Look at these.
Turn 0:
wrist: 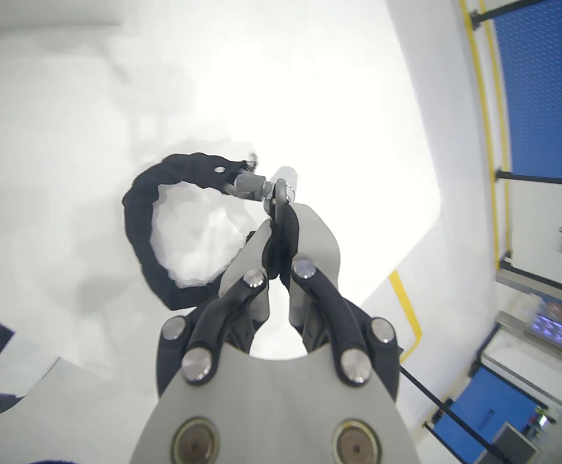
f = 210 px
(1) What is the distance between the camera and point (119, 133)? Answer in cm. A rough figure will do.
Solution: Seen from the camera, point (119, 133) lies at a depth of 19 centimeters.
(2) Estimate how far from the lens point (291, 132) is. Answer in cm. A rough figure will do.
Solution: Measured from the camera, point (291, 132) is 25 centimeters away.
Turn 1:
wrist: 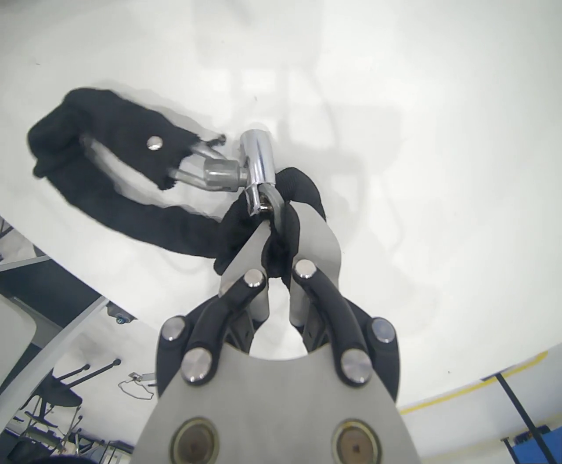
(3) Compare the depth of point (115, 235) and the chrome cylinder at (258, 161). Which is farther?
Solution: Depth comparison of point (115, 235) and the chrome cylinder at (258, 161): the farther is point (115, 235).
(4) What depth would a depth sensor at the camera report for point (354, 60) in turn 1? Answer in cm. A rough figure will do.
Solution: Judging by eye, point (354, 60) in turn 1 is 11 centimeters from the camera.
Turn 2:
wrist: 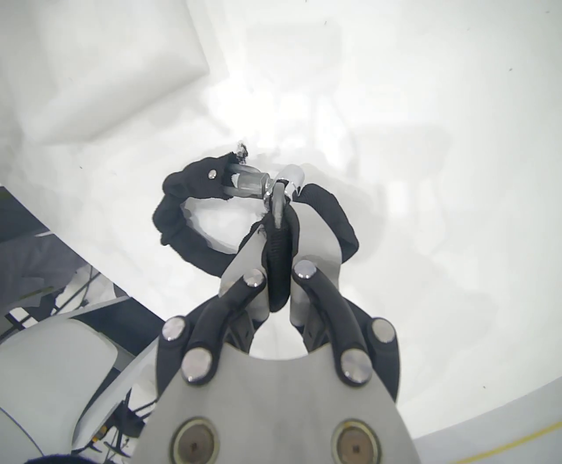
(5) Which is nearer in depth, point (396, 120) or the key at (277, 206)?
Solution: Between the key at (277, 206) and point (396, 120), the nearer to the camera turns out to be the key at (277, 206).
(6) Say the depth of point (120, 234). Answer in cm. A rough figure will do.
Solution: Point (120, 234) is at a depth of 24 centimeters.
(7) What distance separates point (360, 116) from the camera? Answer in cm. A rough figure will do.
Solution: The distance between the lens and point (360, 116) is 15 centimeters.
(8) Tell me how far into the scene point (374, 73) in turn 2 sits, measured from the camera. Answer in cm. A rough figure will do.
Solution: Point (374, 73) in turn 2 lies at roughly 14 centimeters from the camera.
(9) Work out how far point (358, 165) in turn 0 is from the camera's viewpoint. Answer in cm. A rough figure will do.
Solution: Point (358, 165) in turn 0 is at a depth of 31 centimeters.
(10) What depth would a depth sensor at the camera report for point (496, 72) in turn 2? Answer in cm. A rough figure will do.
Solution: Measured from the camera, point (496, 72) in turn 2 is 12 centimeters away.
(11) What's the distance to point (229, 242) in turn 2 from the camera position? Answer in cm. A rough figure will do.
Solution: Relative to the camera, point (229, 242) in turn 2 sits at a depth of 22 centimeters.
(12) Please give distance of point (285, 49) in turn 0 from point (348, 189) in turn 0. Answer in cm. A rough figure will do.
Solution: Taking depth into account, point (285, 49) in turn 0 and point (348, 189) in turn 0 are 19 centimeters apart.
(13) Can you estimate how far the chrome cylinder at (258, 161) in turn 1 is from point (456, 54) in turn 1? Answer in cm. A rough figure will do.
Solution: A straight line from point (456, 54) in turn 1 to the chrome cylinder at (258, 161) in turn 1 would be 12 centimeters long.
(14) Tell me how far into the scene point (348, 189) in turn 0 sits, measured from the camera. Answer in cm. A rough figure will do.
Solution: The distance from the camera to point (348, 189) in turn 0 is 31 centimeters.
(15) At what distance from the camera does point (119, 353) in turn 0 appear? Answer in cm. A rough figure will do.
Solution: Along the camera's viewing axis, point (119, 353) in turn 0 is 24 centimeters out.
